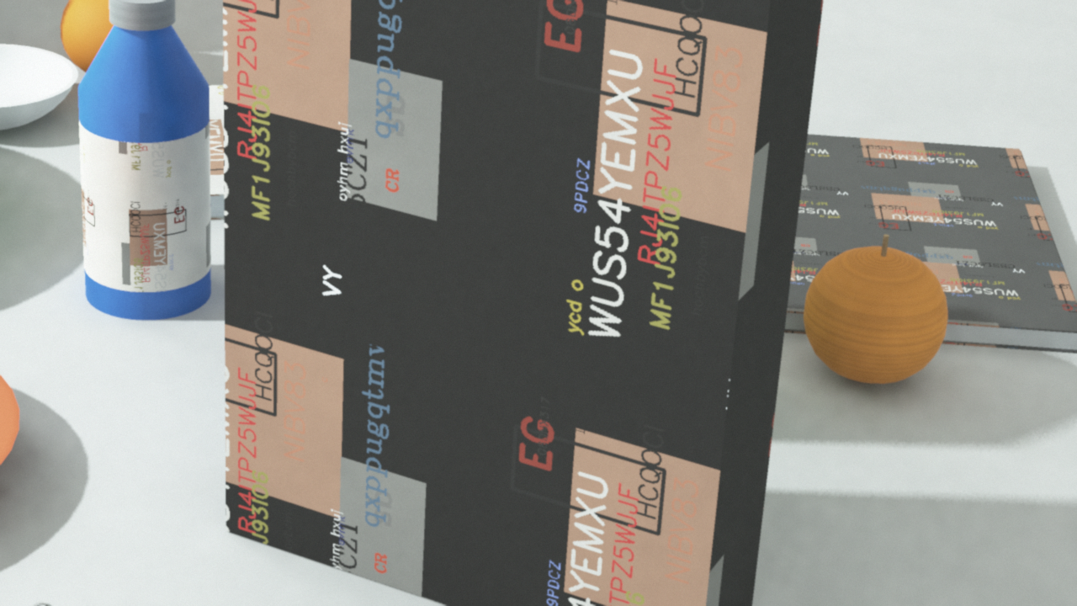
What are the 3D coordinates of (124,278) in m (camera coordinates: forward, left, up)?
(1.081, 0.195, 0.012)

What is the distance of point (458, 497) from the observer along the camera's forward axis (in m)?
0.867

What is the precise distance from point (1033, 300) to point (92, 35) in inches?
22.04

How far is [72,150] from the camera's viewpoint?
1265 millimetres

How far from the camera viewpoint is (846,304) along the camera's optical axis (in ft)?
3.421

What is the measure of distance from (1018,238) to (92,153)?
18.89 inches

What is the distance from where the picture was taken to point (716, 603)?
2.776 feet

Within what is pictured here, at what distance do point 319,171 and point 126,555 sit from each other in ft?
0.605

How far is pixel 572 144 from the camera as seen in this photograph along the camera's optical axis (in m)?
0.785

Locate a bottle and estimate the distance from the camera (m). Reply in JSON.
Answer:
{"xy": [145, 168], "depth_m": 1.055}

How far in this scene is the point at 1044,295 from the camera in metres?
1.142

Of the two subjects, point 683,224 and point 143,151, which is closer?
point 683,224

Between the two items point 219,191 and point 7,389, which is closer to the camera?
point 7,389

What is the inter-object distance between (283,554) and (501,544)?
0.102 m

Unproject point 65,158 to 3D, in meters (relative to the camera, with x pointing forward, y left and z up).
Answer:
(1.254, 0.258, 0.079)

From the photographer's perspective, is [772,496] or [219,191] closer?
[772,496]

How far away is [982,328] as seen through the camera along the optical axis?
1113 mm

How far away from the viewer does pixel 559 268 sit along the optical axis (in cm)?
80.7
